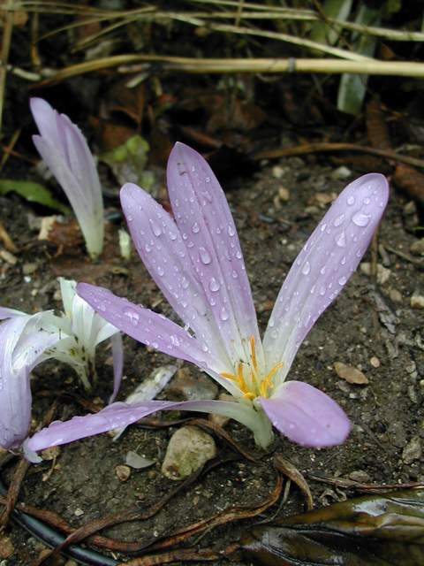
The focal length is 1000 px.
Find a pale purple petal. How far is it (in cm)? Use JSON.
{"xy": [129, 416], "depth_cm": 17.8}
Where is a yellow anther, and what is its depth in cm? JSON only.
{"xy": [253, 354], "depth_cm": 19.6}
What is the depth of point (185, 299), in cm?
20.0
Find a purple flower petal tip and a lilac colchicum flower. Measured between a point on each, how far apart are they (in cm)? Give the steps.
Purple flower petal tip: pixel (306, 416), depth ≈ 16.7 cm
Lilac colchicum flower: pixel (230, 305), depth ≈ 20.2 cm
Gap in the image plane ≈ 2.1 cm
Depth gap = 20.2 − 16.7 = 3.5 cm
Straight-line distance = √(gap in the image plane² + depth gap²) = √(2.1² + 3.5²) = 4.1 cm
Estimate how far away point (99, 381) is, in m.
0.226
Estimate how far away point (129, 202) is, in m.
0.198
